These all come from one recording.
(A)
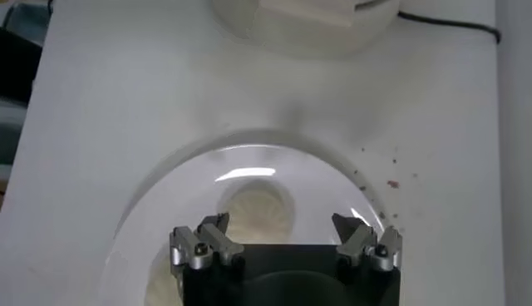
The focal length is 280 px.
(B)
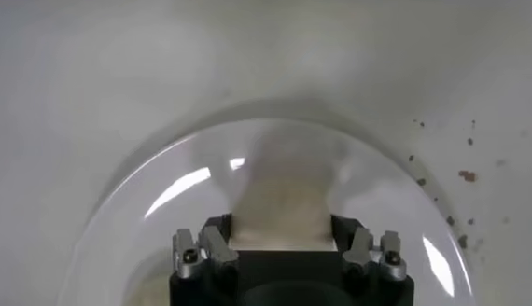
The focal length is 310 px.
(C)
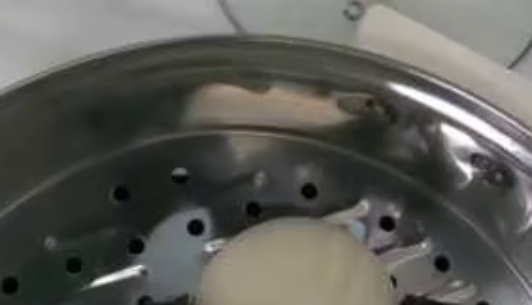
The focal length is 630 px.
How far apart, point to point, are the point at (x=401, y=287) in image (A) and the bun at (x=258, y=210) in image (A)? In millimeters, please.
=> approximately 195 mm
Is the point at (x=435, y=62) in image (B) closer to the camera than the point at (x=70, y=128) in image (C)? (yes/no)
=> no
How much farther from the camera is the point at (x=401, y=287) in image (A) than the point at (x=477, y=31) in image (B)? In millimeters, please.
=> 51 mm
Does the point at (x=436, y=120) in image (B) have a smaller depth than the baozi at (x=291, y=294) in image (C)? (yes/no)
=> no
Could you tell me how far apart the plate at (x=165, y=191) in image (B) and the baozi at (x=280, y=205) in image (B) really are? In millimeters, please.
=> approximately 92 mm
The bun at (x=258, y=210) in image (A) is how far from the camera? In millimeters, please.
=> approximately 316 mm
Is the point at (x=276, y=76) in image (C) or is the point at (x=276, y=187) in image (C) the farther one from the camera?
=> the point at (x=276, y=187) in image (C)
